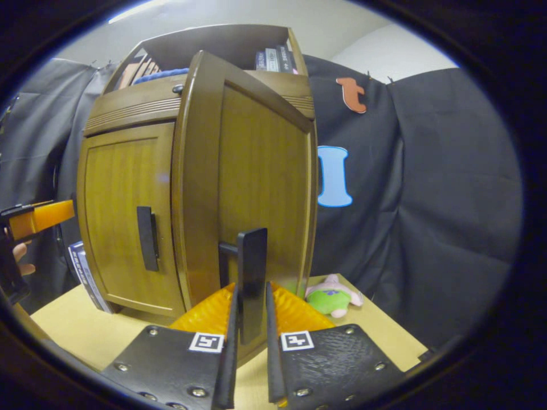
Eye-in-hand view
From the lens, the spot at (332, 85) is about 0.756 m away.
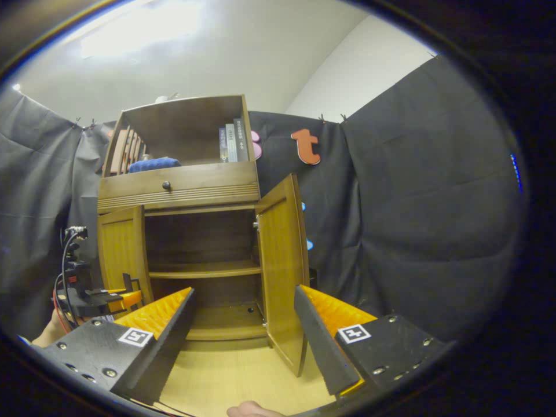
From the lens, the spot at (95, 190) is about 0.599 m away.
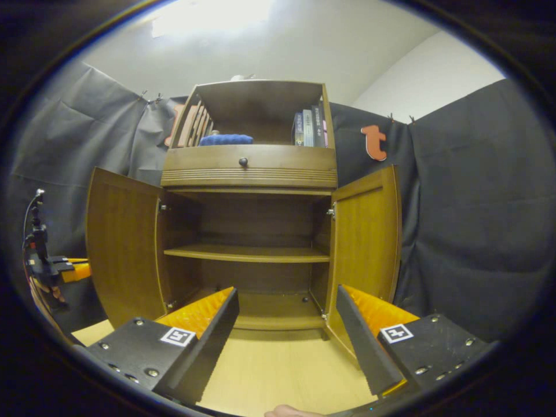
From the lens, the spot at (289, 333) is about 0.541 m away.
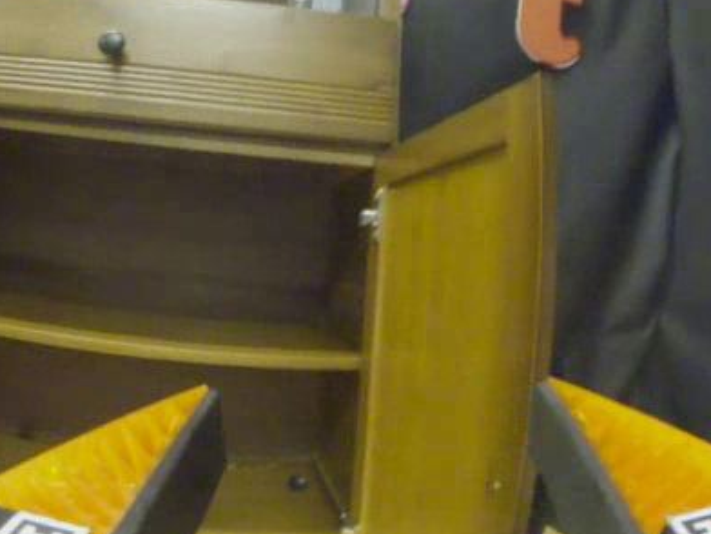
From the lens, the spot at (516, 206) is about 0.304 m away.
